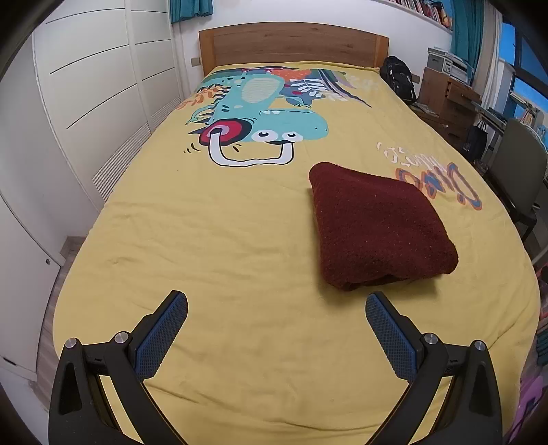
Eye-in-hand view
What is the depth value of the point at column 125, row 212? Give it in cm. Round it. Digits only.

45

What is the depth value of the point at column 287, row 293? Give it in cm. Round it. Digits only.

33

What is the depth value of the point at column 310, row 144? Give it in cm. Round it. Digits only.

59

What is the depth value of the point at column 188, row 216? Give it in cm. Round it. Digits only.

43

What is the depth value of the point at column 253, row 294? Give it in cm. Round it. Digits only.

33

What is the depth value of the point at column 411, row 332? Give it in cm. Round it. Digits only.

7

